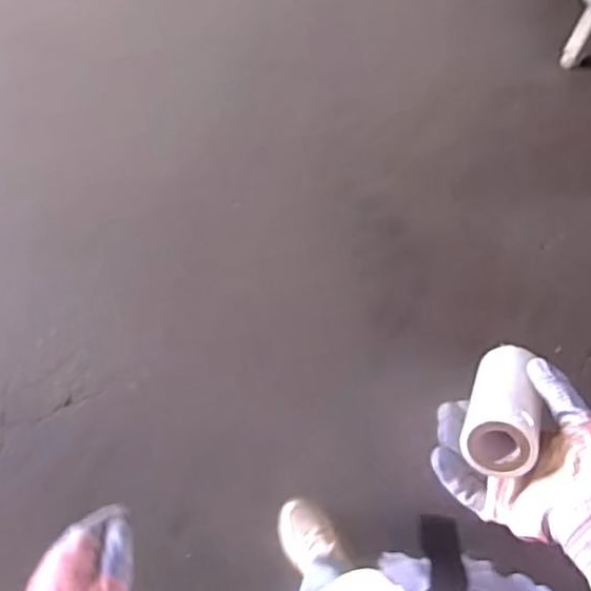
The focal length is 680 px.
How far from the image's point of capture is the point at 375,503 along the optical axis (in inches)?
56.36

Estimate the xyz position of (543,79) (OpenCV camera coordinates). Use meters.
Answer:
(0.583, -0.508, 1.662)

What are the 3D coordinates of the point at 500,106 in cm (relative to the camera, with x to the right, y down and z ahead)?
(47.8, -43.8, 163.4)

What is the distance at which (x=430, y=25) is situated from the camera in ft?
5.734

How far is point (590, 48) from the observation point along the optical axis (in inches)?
64.40

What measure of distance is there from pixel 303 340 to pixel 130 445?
441 millimetres

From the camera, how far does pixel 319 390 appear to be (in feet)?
4.919

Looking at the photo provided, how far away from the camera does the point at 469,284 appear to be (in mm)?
1517

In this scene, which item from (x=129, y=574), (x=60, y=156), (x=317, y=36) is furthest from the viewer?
(x=317, y=36)

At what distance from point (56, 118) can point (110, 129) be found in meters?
0.128

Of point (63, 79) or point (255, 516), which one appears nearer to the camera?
point (255, 516)

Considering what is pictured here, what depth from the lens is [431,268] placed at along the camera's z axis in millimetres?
1503

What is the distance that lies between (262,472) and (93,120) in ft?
3.017

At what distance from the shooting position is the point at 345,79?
170.9 centimetres

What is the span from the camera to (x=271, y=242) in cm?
154.0

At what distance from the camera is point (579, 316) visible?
1.512 metres

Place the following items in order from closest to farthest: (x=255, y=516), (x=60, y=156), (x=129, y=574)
(x=129, y=574) < (x=255, y=516) < (x=60, y=156)

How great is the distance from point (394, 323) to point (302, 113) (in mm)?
572

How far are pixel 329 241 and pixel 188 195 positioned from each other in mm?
347

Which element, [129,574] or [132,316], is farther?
[132,316]

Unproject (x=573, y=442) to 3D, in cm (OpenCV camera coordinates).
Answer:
(17.6, 9.4, 43.8)

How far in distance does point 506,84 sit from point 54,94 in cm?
108.0
